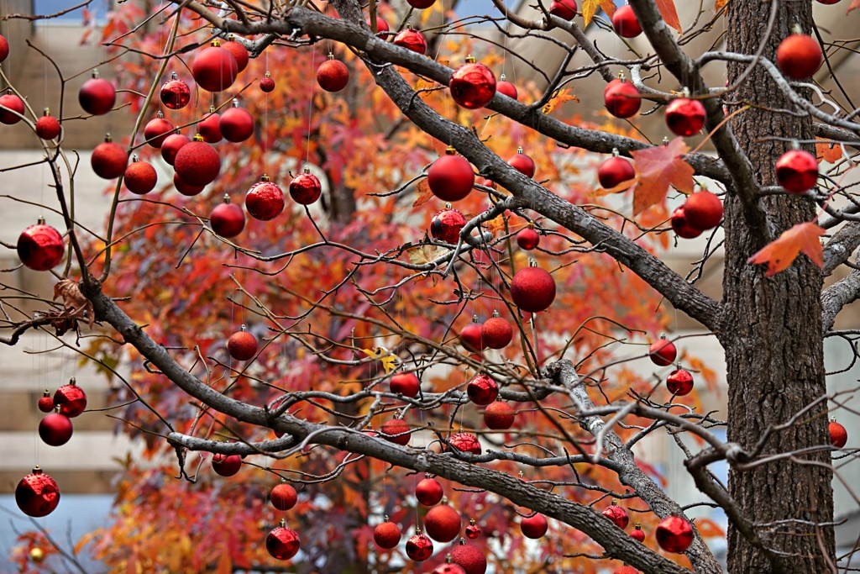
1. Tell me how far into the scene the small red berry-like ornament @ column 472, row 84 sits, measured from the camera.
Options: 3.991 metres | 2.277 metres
2.277 metres
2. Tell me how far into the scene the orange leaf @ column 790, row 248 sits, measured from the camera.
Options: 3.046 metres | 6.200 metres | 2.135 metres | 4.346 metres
2.135 metres
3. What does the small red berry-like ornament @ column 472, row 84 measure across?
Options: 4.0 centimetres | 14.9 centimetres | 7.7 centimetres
7.7 centimetres
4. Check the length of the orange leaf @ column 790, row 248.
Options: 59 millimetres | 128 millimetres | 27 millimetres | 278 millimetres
128 millimetres
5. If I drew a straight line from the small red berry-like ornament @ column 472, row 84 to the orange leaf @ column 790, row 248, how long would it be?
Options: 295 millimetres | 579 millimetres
579 millimetres
